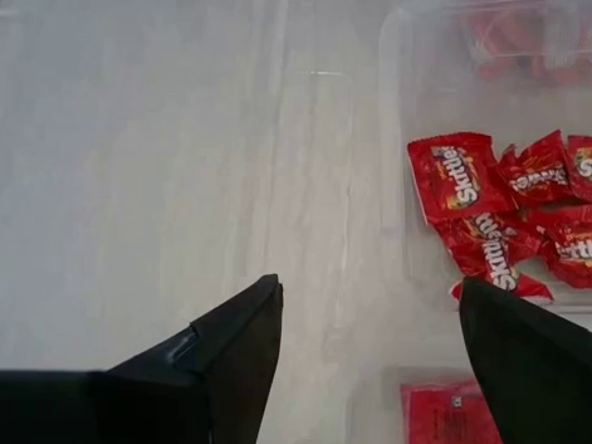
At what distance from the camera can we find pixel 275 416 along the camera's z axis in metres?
0.33

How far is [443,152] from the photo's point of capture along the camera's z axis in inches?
13.20

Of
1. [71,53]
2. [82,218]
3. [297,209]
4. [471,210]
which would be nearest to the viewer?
[471,210]

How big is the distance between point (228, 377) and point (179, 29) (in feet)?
1.47

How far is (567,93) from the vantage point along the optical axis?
13.70 inches

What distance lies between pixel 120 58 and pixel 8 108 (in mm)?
132

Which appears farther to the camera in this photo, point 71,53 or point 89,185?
point 71,53

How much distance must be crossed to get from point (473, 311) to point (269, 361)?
1.92 inches

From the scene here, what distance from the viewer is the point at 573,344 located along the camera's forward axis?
2.52 inches

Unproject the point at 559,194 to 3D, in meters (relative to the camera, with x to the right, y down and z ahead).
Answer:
(0.209, -0.022, 0.308)

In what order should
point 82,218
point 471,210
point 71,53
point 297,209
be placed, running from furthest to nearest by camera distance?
point 71,53 → point 82,218 → point 297,209 → point 471,210

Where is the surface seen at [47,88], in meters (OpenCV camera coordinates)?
(-0.265, -0.142, 0.449)

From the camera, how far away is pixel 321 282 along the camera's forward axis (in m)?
0.35

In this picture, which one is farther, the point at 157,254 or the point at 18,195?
the point at 18,195

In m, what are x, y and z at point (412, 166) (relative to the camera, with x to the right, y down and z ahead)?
(0.100, -0.047, 0.342)

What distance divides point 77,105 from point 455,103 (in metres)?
0.38

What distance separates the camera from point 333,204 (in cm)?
36.3

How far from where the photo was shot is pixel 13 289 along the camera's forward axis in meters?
0.40

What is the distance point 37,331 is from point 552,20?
0.56 metres

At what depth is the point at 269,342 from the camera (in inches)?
3.64

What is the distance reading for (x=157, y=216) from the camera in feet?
1.28

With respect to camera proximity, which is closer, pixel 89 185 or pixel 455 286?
pixel 455 286

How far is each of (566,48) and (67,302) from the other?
517 millimetres
